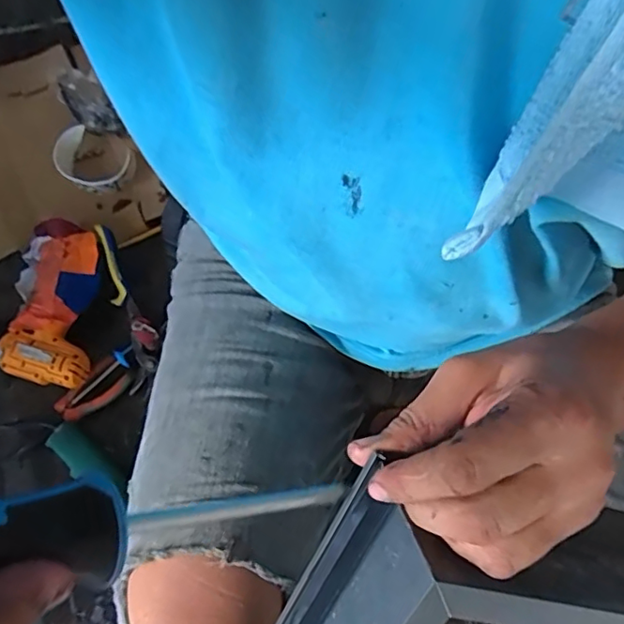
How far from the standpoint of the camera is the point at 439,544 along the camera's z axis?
22.3cm

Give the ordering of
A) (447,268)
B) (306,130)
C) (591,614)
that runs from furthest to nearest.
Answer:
(447,268) > (306,130) > (591,614)

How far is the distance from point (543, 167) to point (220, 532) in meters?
0.248

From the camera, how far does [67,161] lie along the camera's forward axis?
870 mm

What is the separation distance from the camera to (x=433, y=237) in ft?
1.044

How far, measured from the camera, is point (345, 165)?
0.304 metres

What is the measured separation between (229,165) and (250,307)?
12.6cm

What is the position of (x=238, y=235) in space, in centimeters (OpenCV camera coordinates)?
(-4.8, -4.6, 37.8)

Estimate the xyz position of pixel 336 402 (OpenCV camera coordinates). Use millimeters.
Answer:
(18, 70, 429)

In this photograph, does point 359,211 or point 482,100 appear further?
point 359,211

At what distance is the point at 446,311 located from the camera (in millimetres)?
354

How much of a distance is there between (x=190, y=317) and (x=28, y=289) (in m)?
0.500

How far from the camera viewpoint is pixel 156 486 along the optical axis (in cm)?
34.9

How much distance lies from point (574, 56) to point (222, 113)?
14.2cm

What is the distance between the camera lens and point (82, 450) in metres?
0.707

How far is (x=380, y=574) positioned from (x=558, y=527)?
7.7 cm

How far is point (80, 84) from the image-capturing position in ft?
2.965

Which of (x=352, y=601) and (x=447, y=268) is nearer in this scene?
(x=352, y=601)

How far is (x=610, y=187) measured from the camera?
0.815 ft

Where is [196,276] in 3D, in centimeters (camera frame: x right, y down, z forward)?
(-9.1, -2.5, 45.1)

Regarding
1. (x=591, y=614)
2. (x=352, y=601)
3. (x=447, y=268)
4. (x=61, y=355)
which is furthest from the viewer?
(x=61, y=355)

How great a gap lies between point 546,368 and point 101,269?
0.663m
